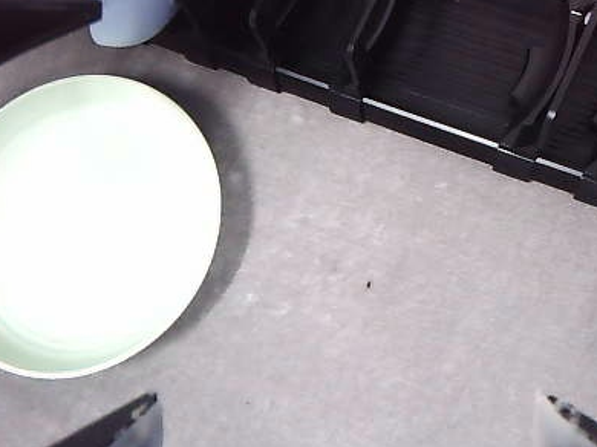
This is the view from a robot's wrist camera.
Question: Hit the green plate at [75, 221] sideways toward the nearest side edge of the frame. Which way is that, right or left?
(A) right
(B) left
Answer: B

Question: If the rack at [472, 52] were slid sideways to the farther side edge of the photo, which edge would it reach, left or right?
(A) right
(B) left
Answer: B

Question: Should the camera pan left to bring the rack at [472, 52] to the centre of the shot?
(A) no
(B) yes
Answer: A

